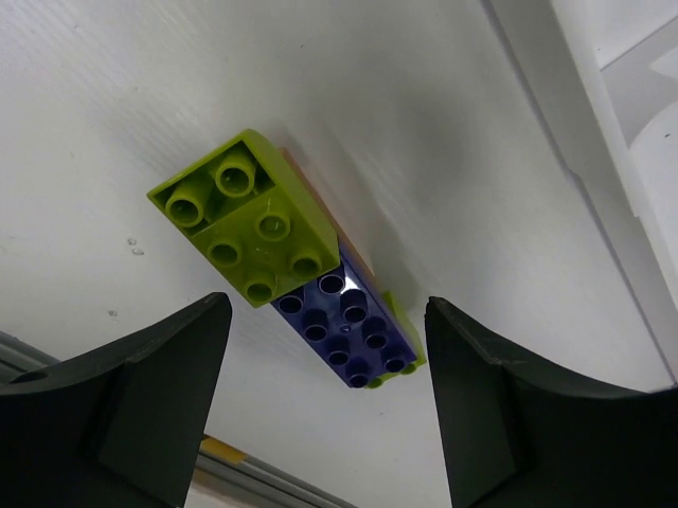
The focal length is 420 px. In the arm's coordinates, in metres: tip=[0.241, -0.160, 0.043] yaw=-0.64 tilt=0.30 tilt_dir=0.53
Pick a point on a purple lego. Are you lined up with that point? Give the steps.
Purple lego: at (340, 314)
Where the gripper would land: (322, 304)
Gap right in the image: about 0.006 m
Gap up in the image: about 0.001 m
Image right, in the arm's axes = (cos(yaw), sin(yaw)) = (cos(-0.64), sin(-0.64)) = (0.802, -0.597)
Image up, in the arm's axes = (-sin(yaw), cos(yaw)) = (0.597, 0.802)
Move = gap right * image right + gap up * image up = 0.006 * (0.802, -0.597) + 0.001 * (0.597, 0.802) = (0.005, -0.003) m
New position = tip + move = (0.241, -0.160) + (0.005, -0.003) = (0.246, -0.163) m
Length of the move = sqrt(0.005^2 + (-0.003)^2) = 0.006 m
Lined up (within 0.02 m)? 0.006 < 0.02, so yes
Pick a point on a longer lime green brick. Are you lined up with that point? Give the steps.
Longer lime green brick: at (241, 205)
Where the gripper would land: (322, 304)
Gap right in the image: about -0.022 m
Gap up in the image: about 0.047 m
Image right, in the arm's axes = (cos(yaw), sin(yaw)) = (cos(-0.64), sin(-0.64)) = (0.802, -0.597)
Image up, in the arm's axes = (-sin(yaw), cos(yaw)) = (0.597, 0.802)
Move = gap right * image right + gap up * image up = -0.022 * (0.802, -0.597) + 0.047 * (0.597, 0.802) = (0.010, 0.051) m
New position = tip + move = (0.241, -0.160) + (0.010, 0.051) = (0.251, -0.109) m
Length of the move = sqrt(0.010^2 + 0.051^2) = 0.052 m
Lined up (within 0.02 m)? 0.052 >= 0.02, so no
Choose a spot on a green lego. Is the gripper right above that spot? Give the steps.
Green lego: at (417, 364)
Where the gripper would land: (322, 304)
Gap right in the image: about 0.040 m
Gap up in the image: about -0.039 m
Image right, in the arm's axes = (cos(yaw), sin(yaw)) = (cos(-0.64), sin(-0.64)) = (0.802, -0.597)
Image up, in the arm's axes = (-sin(yaw), cos(yaw)) = (0.597, 0.802)
Move = gap right * image right + gap up * image up = 0.040 * (0.802, -0.597) + (-0.039) * (0.597, 0.802) = (0.009, -0.055) m
New position = tip + move = (0.241, -0.160) + (0.009, -0.055) = (0.250, -0.215) m
Length of the move = sqrt(0.009^2 + (-0.055)^2) = 0.056 m
Lined up (within 0.02 m)? 0.056 >= 0.02, so no
